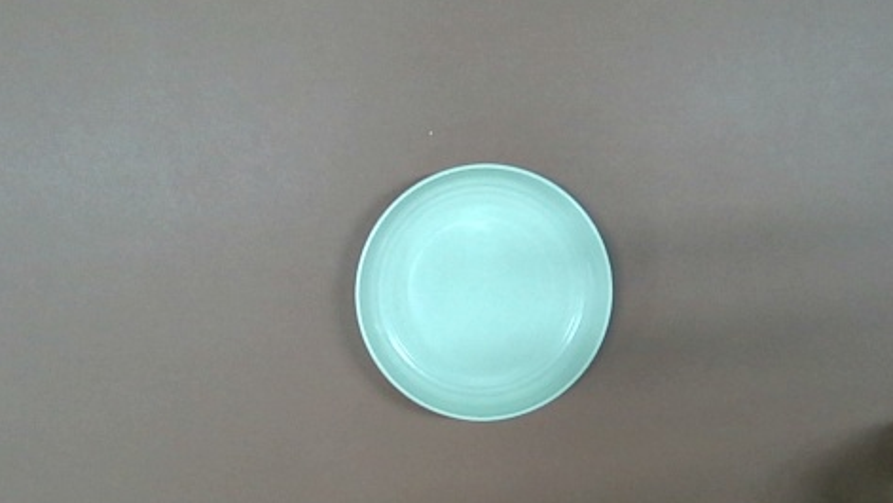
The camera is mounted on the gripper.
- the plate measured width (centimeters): 18.7
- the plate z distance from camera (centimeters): 54.6
